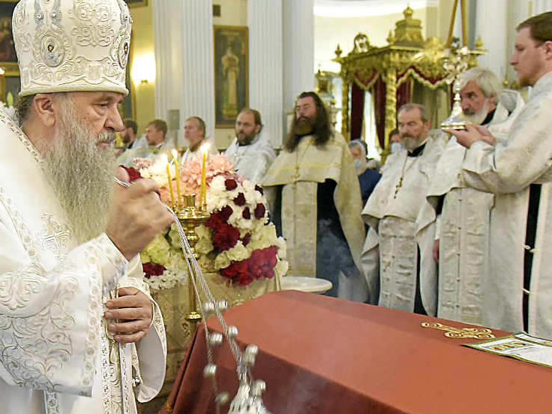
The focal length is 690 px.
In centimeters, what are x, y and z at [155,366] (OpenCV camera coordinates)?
(-33, 44, 188)

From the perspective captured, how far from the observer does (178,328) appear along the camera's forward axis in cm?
321

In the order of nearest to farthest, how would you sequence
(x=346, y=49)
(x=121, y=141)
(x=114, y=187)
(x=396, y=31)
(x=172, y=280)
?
(x=114, y=187) → (x=172, y=280) → (x=121, y=141) → (x=396, y=31) → (x=346, y=49)

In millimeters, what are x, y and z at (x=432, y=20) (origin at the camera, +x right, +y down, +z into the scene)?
(3691, -4406, 16818)

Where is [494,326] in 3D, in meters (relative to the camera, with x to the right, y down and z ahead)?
(1.16, 0.64, 3.72)

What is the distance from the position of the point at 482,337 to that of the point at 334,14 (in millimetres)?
18043

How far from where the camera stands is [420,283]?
5.39 m

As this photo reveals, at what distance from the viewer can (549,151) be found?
130 inches

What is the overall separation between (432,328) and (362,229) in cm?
411

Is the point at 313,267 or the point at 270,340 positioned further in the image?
the point at 313,267

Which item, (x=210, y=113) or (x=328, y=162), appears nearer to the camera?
(x=328, y=162)

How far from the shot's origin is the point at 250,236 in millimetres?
3345

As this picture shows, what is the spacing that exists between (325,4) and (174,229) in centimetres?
1683

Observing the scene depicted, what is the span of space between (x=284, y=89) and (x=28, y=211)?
1136 centimetres

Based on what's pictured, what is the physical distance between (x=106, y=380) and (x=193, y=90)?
10.8 m

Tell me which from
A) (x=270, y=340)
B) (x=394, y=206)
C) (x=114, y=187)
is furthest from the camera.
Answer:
(x=394, y=206)

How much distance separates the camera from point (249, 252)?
329 centimetres

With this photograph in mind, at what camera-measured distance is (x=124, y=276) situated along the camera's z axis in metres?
1.60

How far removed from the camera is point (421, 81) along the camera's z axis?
15351 millimetres

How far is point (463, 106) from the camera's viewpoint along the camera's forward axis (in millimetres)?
4965

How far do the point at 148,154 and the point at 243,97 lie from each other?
3177mm

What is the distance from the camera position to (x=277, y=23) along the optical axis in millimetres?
12488

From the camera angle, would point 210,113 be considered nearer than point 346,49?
Yes
